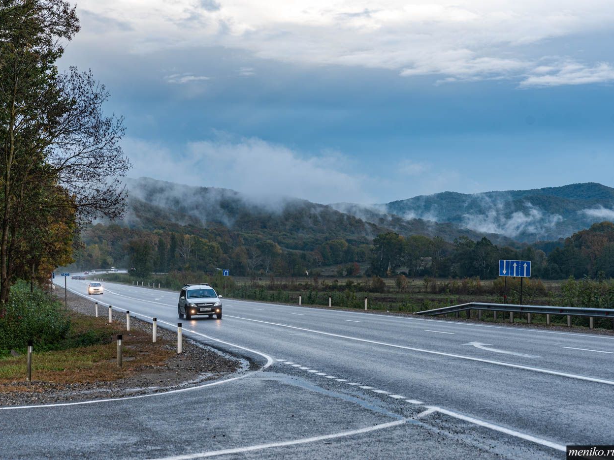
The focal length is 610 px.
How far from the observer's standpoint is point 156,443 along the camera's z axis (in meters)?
6.75

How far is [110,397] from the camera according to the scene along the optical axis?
10062 millimetres

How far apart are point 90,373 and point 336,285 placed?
6656 cm

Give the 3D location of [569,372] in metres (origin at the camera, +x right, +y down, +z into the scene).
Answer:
(5.12, 2.78, 11.94)

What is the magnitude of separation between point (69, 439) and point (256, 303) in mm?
44063

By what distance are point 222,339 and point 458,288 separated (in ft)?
206

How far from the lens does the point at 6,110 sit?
2309 cm

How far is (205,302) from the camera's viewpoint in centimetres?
2998

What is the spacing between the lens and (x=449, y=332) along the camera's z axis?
21.8 meters

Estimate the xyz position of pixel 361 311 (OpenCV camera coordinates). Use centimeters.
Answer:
(347, 517, 3860)

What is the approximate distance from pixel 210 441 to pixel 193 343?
13.2 metres

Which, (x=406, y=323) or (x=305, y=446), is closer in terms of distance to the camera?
(x=305, y=446)

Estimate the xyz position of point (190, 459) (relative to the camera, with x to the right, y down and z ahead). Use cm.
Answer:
(-117, 231, 606)

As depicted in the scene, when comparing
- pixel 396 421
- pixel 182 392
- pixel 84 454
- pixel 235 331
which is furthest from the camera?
pixel 235 331

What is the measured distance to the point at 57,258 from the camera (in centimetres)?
4619

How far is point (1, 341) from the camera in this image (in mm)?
21884

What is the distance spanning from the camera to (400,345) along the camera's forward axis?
17.4 m

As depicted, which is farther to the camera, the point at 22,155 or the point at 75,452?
the point at 22,155

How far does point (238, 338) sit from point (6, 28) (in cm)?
1207

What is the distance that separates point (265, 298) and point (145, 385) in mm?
47718

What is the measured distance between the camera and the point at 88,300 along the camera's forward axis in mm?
56164

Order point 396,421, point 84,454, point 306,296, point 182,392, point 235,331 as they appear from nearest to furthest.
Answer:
point 84,454 → point 396,421 → point 182,392 → point 235,331 → point 306,296

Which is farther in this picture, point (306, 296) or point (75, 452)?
point (306, 296)
